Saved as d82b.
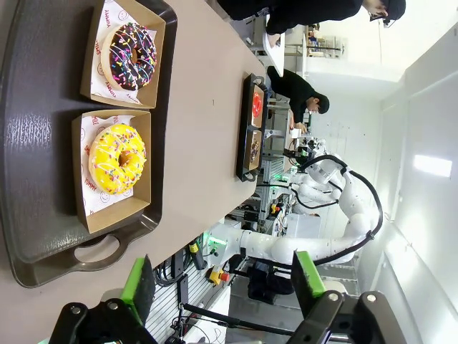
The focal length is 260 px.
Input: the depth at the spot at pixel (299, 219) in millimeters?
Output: 2686 millimeters.
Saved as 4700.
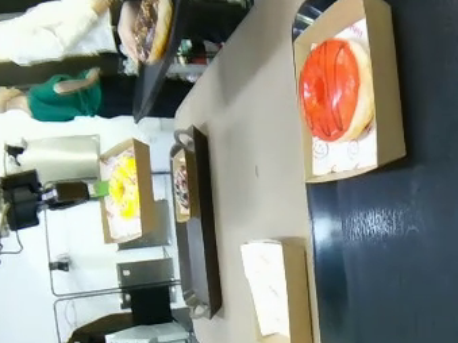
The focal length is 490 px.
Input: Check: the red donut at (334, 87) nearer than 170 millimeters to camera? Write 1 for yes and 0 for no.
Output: 0
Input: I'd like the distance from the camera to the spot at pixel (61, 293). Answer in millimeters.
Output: 4164 millimeters.
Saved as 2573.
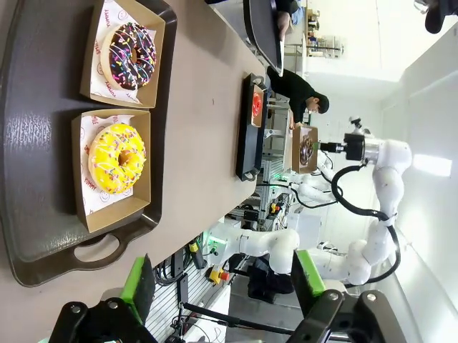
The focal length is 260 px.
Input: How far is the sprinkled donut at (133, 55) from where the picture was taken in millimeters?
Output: 311 millimeters.
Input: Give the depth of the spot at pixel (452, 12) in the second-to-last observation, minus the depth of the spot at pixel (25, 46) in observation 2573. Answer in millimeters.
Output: 119 millimeters.
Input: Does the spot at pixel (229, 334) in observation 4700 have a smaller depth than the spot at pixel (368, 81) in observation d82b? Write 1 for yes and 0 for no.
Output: 1
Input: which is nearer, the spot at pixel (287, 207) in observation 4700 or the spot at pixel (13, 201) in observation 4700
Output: The spot at pixel (287, 207) in observation 4700.
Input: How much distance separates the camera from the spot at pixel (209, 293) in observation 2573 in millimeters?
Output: 1256 millimeters.
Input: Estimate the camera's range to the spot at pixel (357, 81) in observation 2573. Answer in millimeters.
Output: 4082 millimeters.
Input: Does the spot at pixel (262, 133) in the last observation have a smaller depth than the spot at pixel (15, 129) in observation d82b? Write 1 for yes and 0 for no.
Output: 0
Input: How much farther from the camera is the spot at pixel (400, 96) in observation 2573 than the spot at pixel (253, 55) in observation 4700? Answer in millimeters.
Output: 2992 millimeters.
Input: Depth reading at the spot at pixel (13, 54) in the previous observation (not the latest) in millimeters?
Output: 2312 millimeters.
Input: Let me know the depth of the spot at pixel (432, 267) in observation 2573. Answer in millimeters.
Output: 2184 millimeters.
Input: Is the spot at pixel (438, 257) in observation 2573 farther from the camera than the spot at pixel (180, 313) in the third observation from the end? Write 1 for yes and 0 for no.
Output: 1
